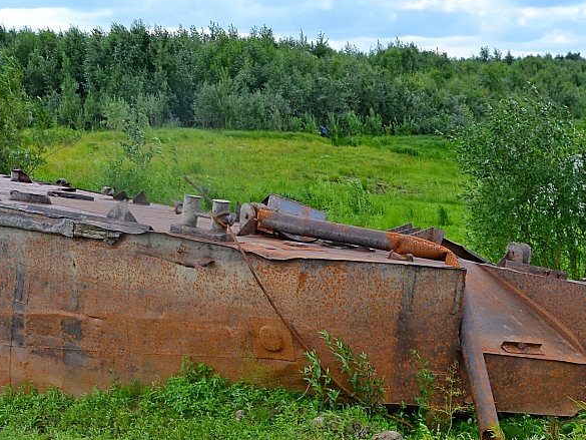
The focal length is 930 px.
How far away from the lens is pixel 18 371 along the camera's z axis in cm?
707

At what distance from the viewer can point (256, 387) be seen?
6404 mm

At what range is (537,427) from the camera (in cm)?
649

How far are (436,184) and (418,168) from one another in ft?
8.98

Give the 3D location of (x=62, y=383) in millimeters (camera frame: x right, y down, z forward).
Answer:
(-1738, 1237, 6911)

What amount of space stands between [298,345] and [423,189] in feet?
62.9

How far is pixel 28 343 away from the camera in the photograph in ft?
23.1

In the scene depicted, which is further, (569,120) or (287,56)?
(287,56)

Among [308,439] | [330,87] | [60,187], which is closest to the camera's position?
[308,439]

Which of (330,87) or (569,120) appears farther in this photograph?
(330,87)

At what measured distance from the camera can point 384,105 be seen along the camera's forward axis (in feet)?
126

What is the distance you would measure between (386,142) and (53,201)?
25579 millimetres

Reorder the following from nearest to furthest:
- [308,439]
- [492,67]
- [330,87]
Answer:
1. [308,439]
2. [330,87]
3. [492,67]

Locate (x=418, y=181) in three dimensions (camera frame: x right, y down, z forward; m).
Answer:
(3.39, -1.08, 26.43)

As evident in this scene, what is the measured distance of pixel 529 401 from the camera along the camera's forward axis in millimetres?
6523

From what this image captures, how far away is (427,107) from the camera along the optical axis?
38851 mm

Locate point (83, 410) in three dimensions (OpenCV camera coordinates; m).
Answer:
(-1.48, 1.35, 6.50)

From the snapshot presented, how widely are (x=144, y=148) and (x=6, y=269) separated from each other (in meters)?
11.4

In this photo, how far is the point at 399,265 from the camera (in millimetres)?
6322

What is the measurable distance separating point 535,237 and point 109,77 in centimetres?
2088

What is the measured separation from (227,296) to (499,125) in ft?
20.6

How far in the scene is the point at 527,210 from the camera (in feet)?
38.3

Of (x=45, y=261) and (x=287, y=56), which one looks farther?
(x=287, y=56)
